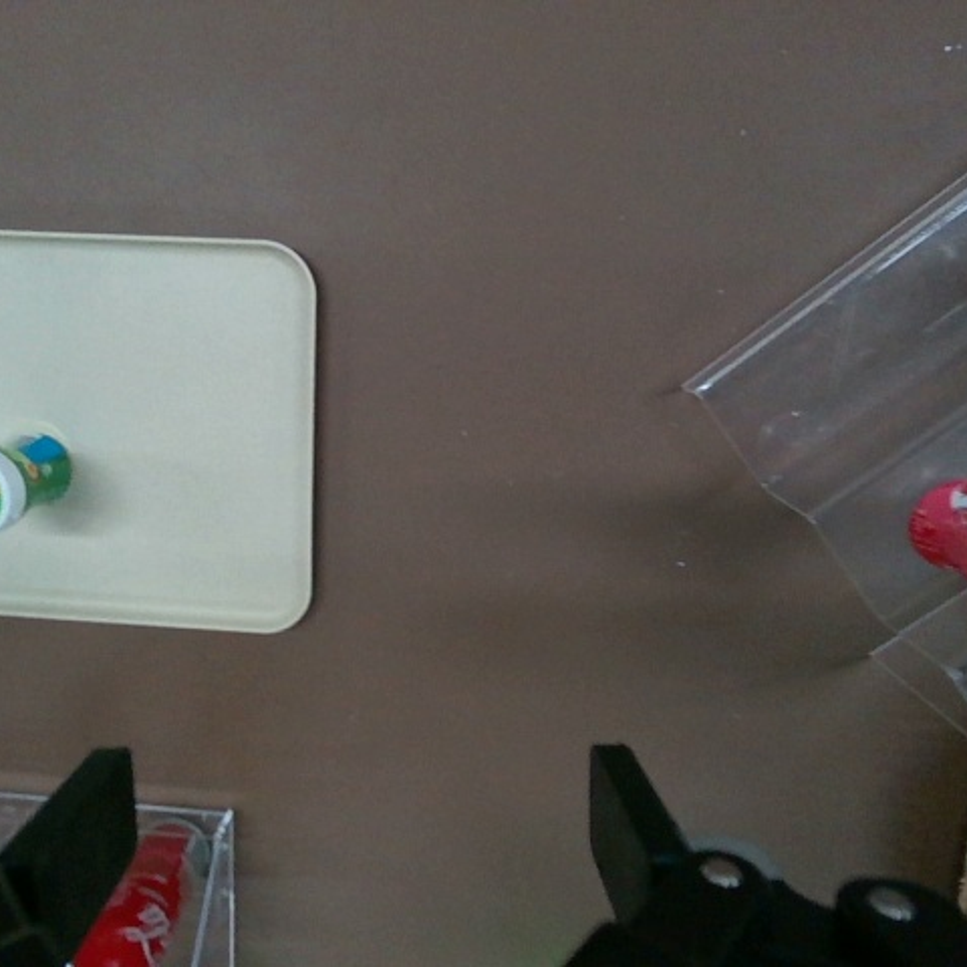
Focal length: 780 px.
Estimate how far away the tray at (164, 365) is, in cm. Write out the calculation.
Physical span ≈ 27.2 cm
Edges: (28, 617), (44, 235)
Apparent span = √((44 - 28)² + (617 - 235)²) = 382 px
Depth = focal length × physical span / apparent span = 780 × 27.2 / 382 = 55.5 cm
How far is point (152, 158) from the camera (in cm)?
49.4
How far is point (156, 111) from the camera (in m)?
0.487
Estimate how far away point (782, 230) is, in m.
0.483
